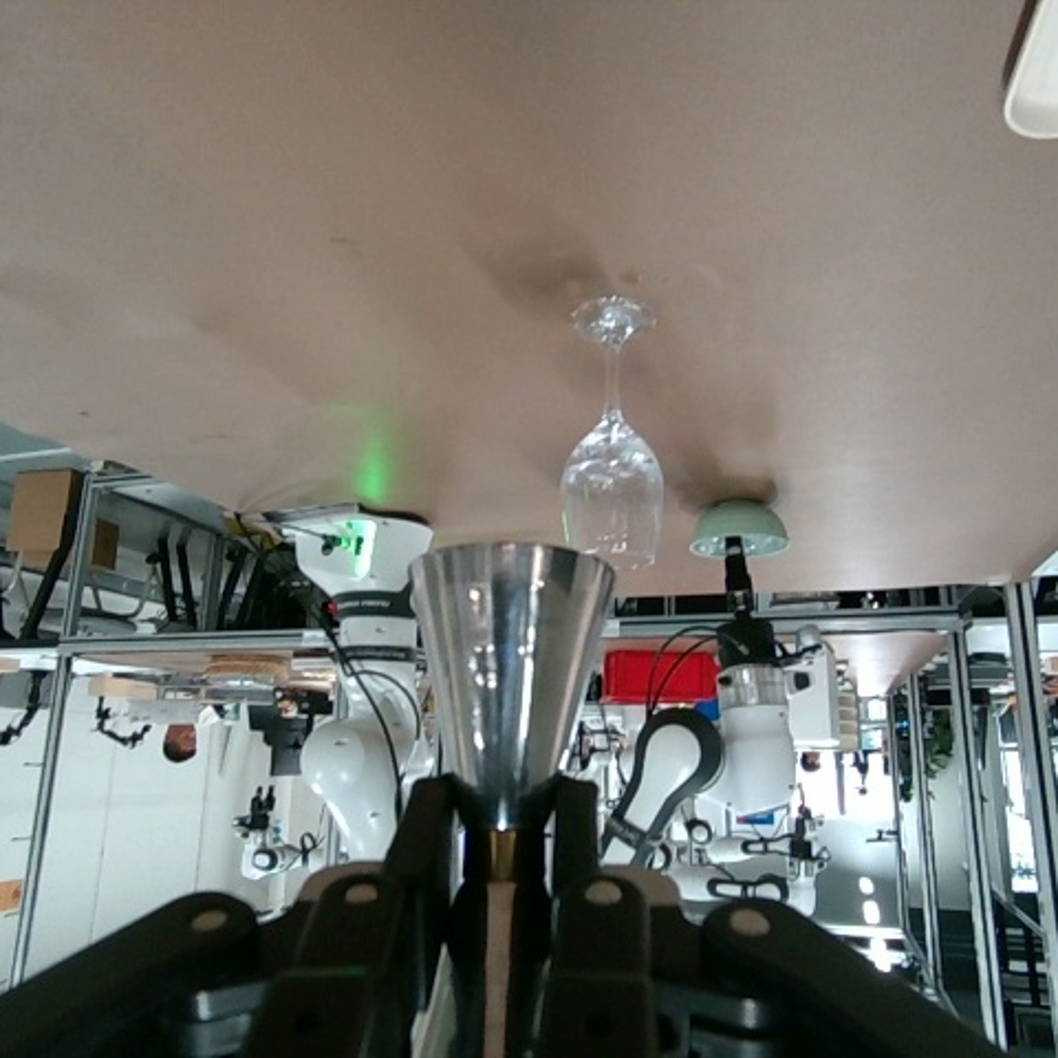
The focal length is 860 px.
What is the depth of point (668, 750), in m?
0.956
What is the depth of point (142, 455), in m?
0.993
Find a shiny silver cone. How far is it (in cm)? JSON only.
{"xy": [512, 616], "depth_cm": 14.7}
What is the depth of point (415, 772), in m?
1.175
